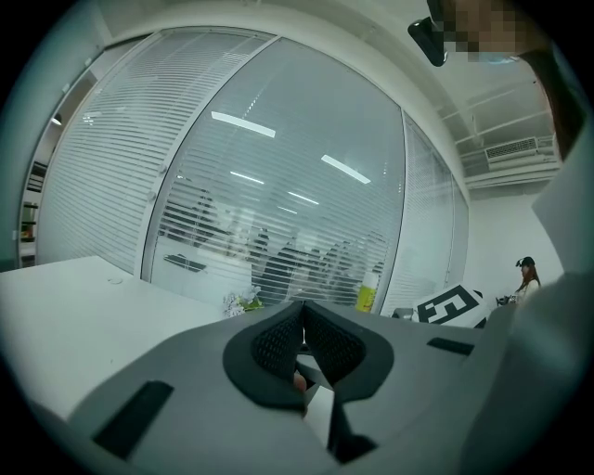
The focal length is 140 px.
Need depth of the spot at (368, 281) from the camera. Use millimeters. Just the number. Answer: 463
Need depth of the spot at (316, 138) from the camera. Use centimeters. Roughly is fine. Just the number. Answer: 51
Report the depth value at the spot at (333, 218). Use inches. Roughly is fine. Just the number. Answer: 21
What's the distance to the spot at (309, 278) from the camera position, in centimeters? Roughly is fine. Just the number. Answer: 51
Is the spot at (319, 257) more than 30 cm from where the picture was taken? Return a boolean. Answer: True
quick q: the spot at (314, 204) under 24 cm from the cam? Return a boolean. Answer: False
